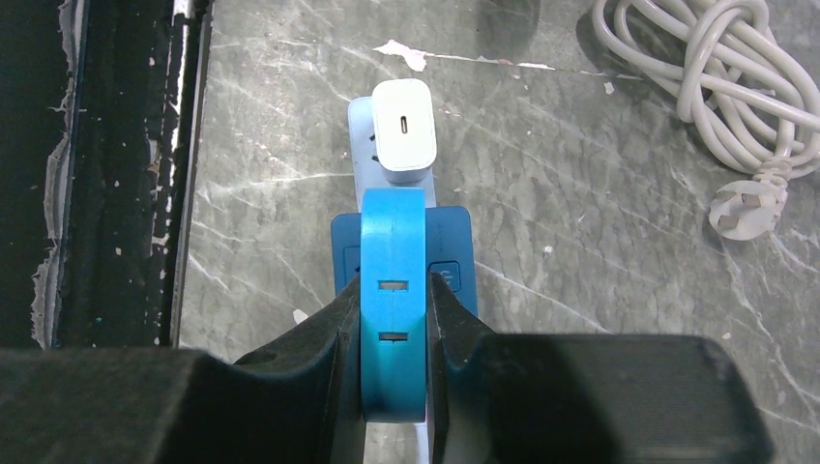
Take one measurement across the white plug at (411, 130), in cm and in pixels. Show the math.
Physical span ≈ 2.7 cm
Edge pixels: (375, 134), (434, 129)
Span in the image = √((434 − 375)² + (134 − 129)²) = 59 px
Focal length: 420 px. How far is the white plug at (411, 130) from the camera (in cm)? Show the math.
Depth = focal length × physical span / span in the image = 420 × 2.7 / 59 = 19.2 cm
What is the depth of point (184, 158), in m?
0.258
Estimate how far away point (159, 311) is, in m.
0.254
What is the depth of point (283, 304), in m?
0.259
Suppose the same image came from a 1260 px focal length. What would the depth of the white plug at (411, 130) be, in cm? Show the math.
Depth = focal length × physical span / span in the image = 1260 × 2.7 / 59 = 57.7 cm
